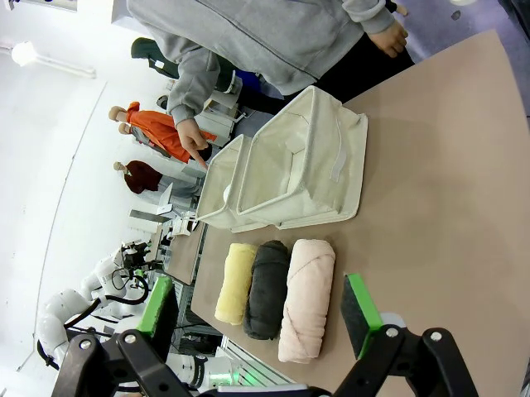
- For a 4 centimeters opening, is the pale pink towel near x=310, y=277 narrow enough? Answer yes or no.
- no
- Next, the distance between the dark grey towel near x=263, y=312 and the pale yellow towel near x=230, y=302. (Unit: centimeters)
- 17.5 centimeters
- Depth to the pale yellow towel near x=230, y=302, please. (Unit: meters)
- 0.727 meters
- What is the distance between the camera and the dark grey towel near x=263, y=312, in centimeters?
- 57.7 centimeters
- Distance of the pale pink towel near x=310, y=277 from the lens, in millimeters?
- 481 millimeters
